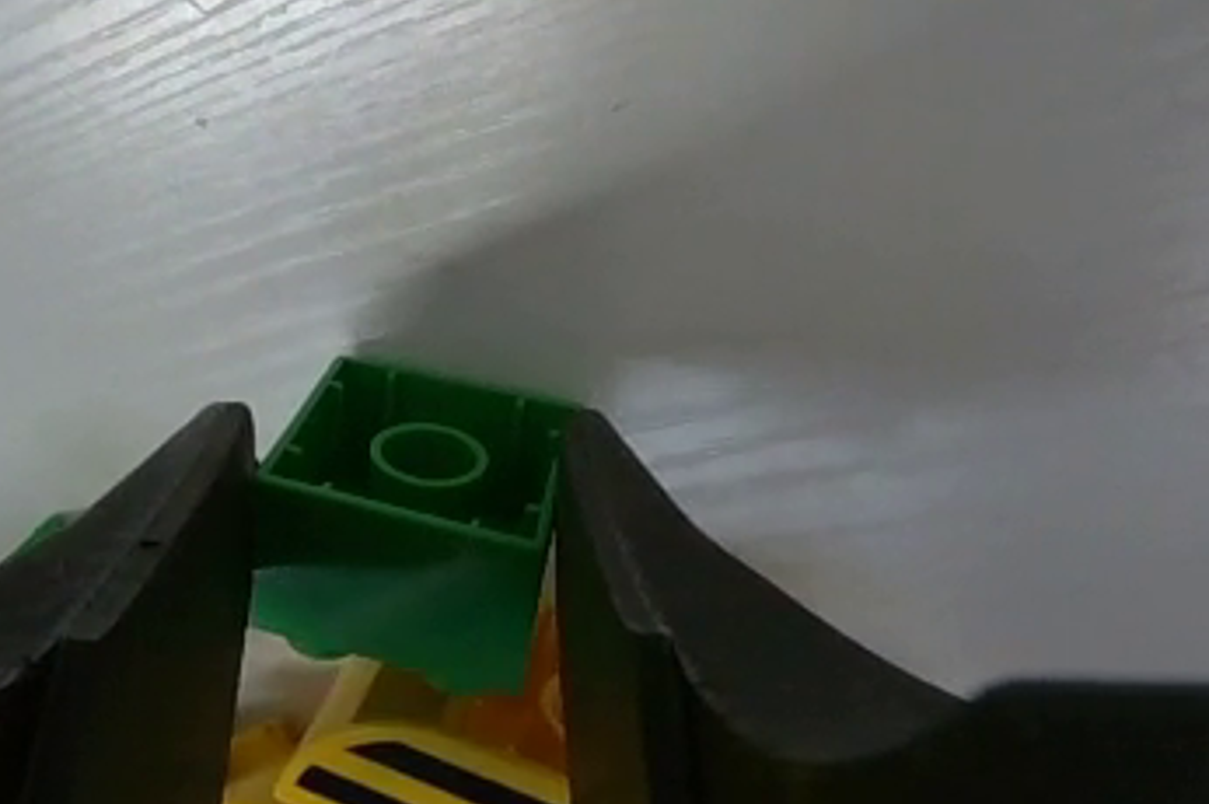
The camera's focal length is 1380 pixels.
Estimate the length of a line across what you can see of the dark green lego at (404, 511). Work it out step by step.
True size ≈ 3.4 cm
Endpoints: (374, 656), (433, 376)
Size in the image = sqrt((433 - 374)^2 + (656 - 376)^2) = 286 px
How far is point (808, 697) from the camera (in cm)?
7.3
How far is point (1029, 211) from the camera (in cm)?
14.4
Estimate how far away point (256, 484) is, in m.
0.140
